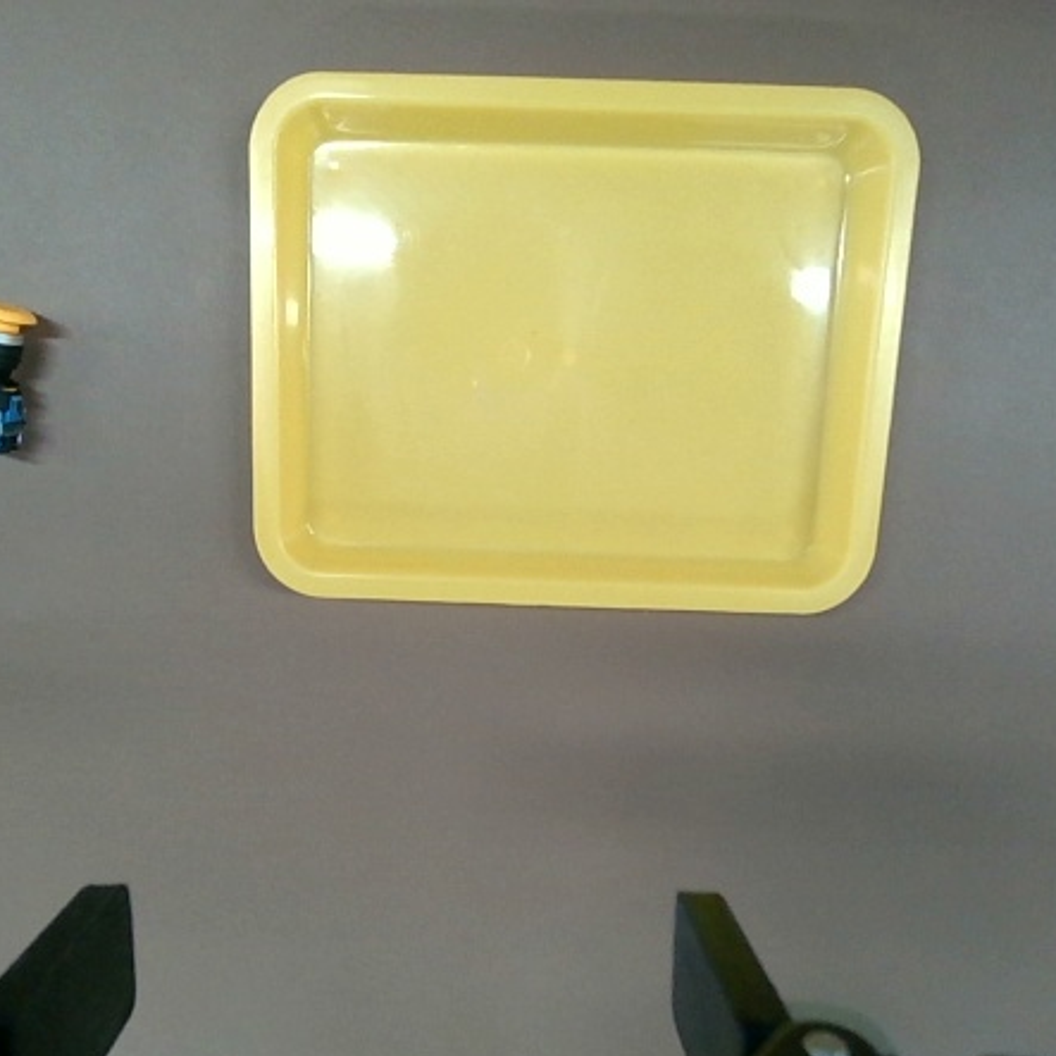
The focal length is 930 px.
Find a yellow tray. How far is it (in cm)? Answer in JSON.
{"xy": [575, 322], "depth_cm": 49.8}
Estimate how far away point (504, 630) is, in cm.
53.2
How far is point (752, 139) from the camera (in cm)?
47.3
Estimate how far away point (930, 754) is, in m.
0.540
